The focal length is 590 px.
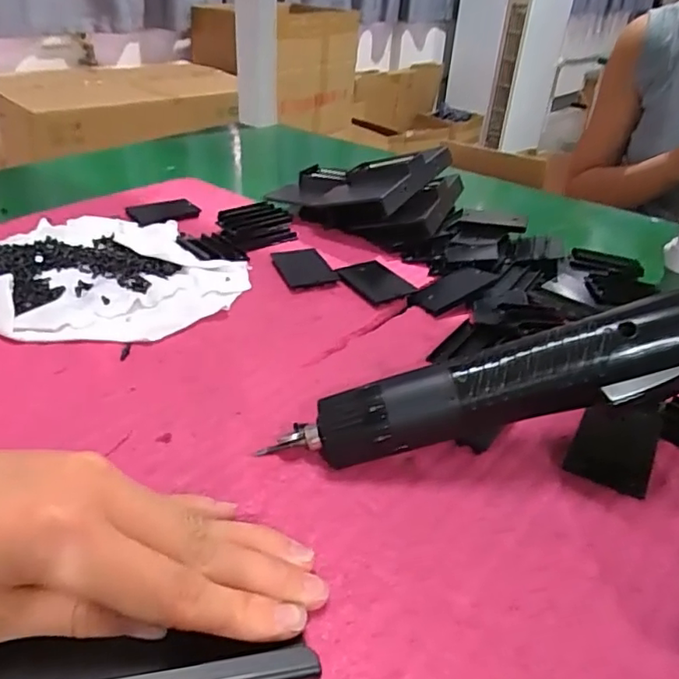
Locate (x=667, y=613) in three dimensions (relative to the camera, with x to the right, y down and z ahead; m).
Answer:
(0.120, 0.100, 0.217)

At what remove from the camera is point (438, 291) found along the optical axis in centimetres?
41.0

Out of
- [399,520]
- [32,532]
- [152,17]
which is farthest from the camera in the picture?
[152,17]

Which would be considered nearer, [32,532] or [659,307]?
[32,532]

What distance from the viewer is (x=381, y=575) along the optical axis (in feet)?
0.744

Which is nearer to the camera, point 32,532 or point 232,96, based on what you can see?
point 32,532

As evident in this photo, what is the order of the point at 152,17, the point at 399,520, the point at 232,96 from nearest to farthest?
the point at 399,520 < the point at 232,96 < the point at 152,17

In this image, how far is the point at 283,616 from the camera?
200 millimetres

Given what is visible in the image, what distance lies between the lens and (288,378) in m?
0.326

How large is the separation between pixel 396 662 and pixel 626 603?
91 mm

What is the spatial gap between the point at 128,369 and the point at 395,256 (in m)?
0.221

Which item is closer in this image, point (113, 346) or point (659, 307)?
point (659, 307)

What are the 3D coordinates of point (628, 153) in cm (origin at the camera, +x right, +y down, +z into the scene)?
(43.2, -27.9, 88.8)

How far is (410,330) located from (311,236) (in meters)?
0.153

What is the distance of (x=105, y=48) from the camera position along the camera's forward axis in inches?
72.21

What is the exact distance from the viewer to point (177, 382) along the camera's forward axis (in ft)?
1.052

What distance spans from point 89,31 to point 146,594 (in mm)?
2046

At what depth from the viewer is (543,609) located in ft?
0.712

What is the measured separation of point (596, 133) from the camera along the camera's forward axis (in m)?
0.914

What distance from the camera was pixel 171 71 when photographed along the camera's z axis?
1780mm

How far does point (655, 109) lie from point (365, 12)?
182.7 cm

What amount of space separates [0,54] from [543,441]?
1.841 meters

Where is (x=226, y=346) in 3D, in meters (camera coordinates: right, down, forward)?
(-0.066, 0.004, 0.349)
